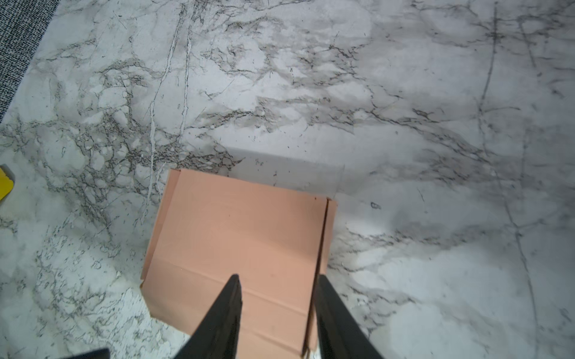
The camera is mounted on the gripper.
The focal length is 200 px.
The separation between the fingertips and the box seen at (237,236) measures 77 mm.
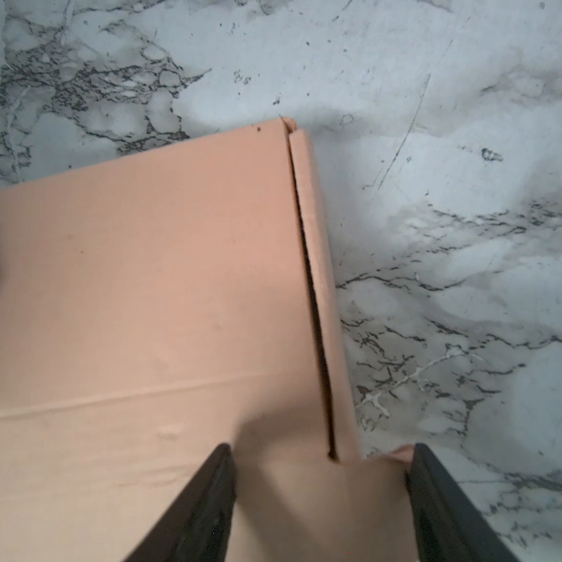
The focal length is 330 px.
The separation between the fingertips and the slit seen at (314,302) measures 44 mm.
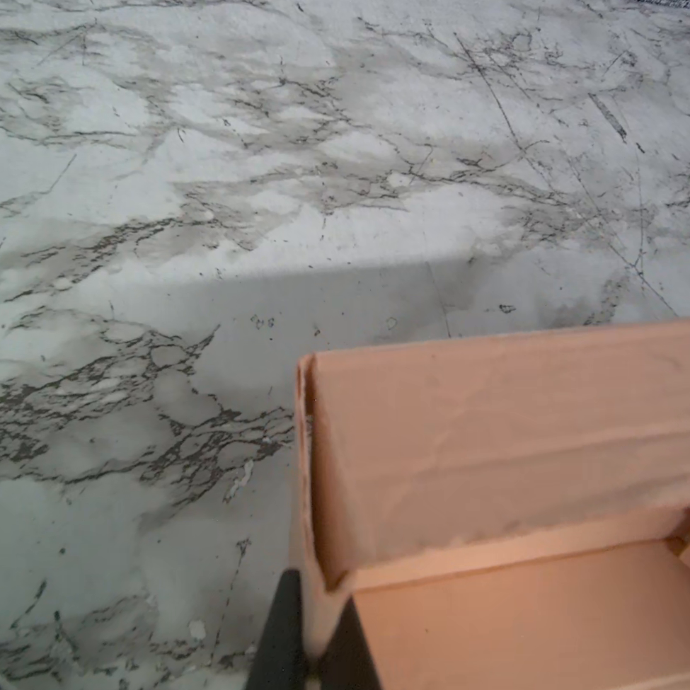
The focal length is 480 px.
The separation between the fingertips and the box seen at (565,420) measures 59 mm.
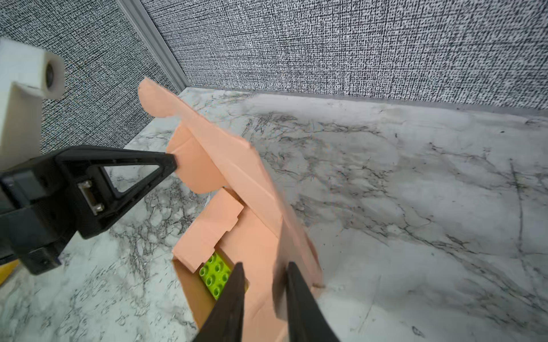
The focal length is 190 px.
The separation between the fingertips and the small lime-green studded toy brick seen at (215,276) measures 137 mm.
